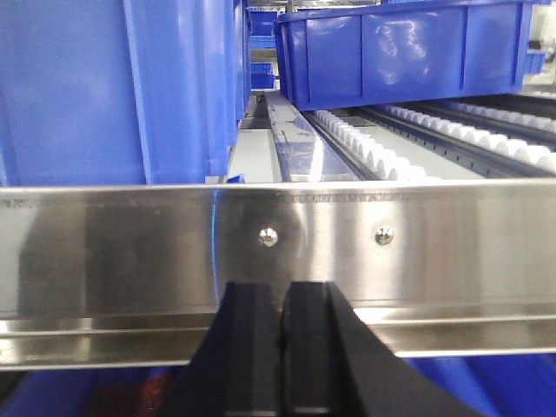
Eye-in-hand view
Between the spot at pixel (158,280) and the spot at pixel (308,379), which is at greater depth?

spot at pixel (158,280)

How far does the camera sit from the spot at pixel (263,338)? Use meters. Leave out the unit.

0.086

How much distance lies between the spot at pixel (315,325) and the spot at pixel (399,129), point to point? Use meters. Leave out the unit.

0.643

